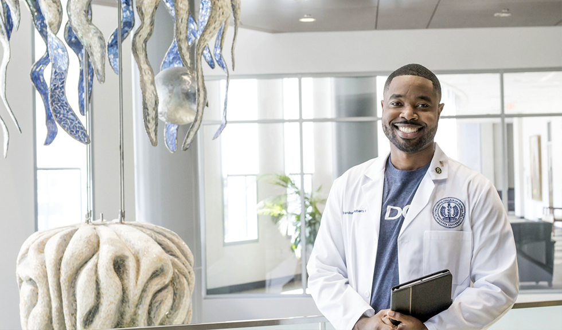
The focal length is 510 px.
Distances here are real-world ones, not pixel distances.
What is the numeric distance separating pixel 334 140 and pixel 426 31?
75.1 inches

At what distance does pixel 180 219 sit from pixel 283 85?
2414 mm

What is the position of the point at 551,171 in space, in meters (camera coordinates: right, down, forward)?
(3.59, 0.09, 6.80)

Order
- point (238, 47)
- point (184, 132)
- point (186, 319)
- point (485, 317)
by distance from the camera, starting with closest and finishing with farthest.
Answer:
point (485, 317), point (186, 319), point (184, 132), point (238, 47)

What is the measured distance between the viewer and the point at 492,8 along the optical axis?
19.9 feet

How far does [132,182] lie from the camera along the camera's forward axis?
22.0 ft

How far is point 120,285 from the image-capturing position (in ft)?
5.08

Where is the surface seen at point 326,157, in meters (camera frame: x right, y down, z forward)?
(0.62, -0.10, 7.05)

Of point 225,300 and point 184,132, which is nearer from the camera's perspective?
point 184,132

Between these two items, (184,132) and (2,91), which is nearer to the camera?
(2,91)

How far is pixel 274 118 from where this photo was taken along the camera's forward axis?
7.11m

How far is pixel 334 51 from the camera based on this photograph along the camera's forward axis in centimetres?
698

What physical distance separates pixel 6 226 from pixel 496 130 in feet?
20.7

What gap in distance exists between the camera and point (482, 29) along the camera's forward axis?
22.4ft

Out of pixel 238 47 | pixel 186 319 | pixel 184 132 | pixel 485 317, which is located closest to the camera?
pixel 485 317

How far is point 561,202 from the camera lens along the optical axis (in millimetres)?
6785

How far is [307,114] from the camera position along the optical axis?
709 centimetres

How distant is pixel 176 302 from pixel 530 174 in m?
6.38

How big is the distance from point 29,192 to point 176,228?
1.95m

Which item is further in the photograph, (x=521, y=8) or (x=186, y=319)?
(x=521, y=8)

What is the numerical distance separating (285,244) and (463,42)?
3657 millimetres

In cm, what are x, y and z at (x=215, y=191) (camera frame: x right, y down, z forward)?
(-92, 38, 723)

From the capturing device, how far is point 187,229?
19.7 feet
